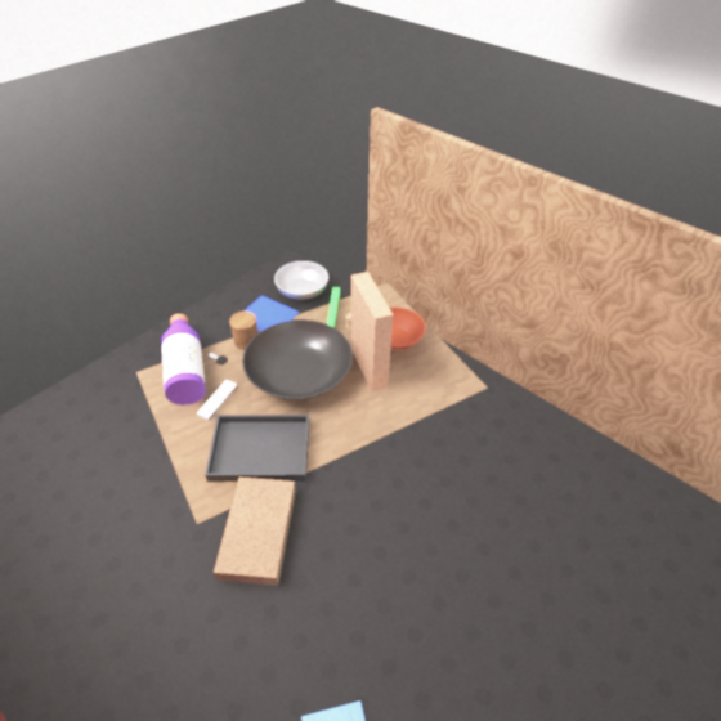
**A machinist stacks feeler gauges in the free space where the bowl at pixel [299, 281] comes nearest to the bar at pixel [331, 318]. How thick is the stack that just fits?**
1.3 centimetres

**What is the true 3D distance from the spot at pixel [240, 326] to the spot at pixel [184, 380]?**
14.4 centimetres

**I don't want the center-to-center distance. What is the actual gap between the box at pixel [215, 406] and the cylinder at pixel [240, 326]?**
7.9 centimetres

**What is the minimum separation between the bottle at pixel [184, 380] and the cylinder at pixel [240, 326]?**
5.6 centimetres

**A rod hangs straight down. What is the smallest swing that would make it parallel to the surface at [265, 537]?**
90 deg

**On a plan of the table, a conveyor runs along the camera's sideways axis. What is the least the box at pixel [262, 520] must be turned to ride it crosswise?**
4 deg

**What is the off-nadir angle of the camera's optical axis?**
44 deg

